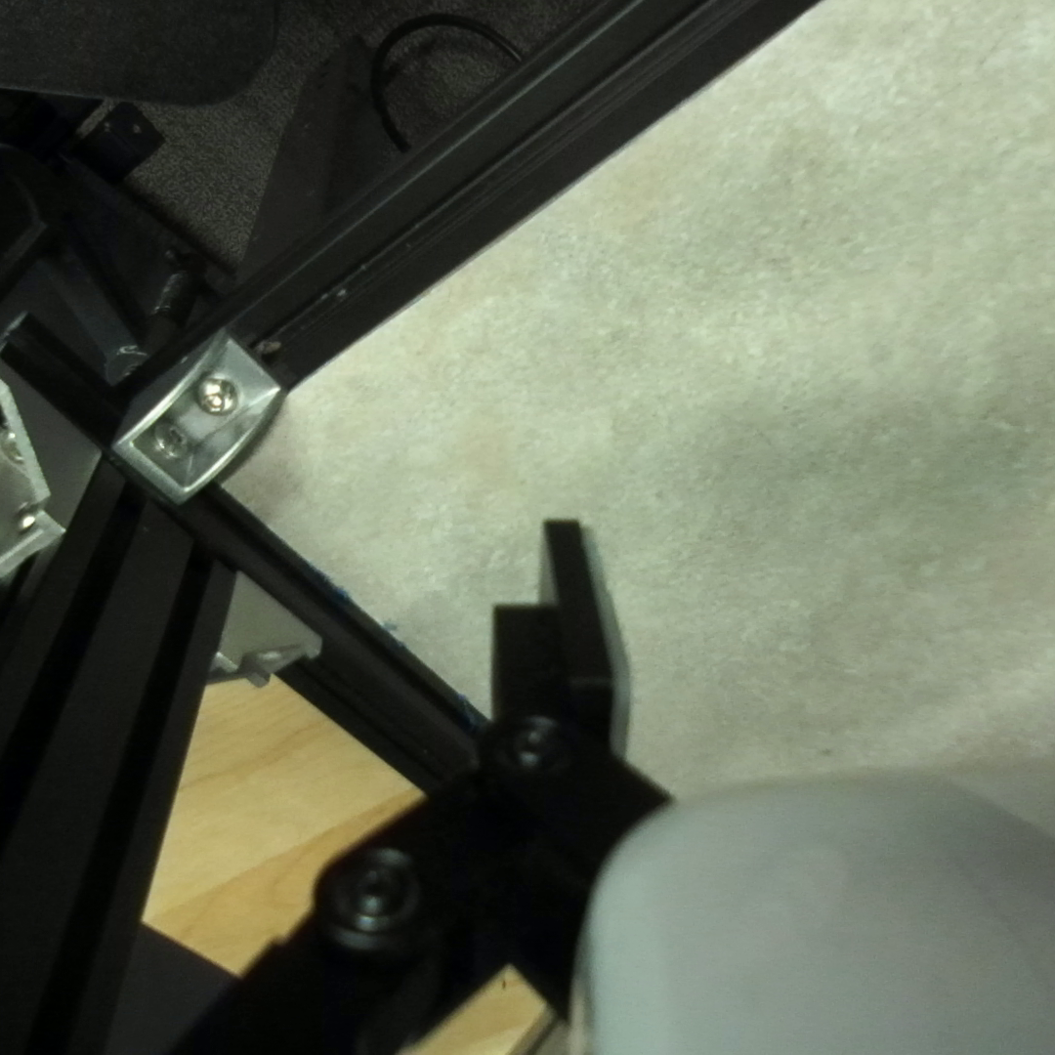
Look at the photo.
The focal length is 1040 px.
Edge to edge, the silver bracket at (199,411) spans 2 cm.
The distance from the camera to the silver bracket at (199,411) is 23 cm.
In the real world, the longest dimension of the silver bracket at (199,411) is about 3 cm.
